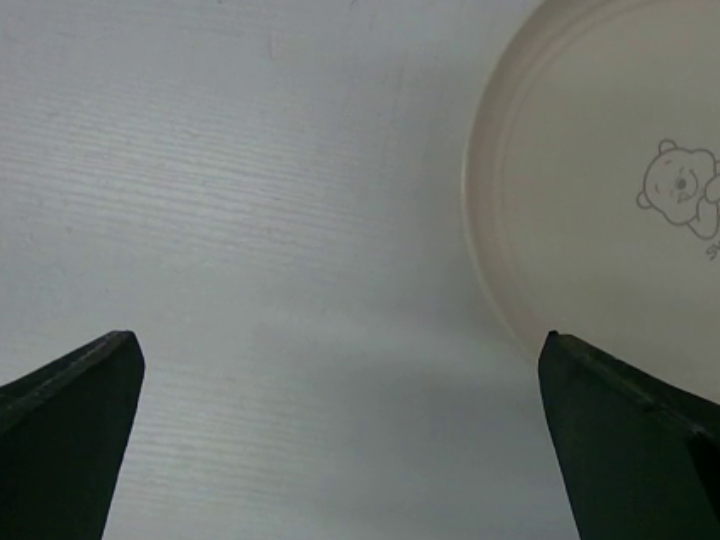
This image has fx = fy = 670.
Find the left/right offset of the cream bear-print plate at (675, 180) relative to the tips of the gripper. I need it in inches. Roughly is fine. Roughly 5 in right.
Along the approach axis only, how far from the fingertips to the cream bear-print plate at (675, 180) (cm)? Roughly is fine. 12 cm or so.
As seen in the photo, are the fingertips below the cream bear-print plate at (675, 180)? Yes.
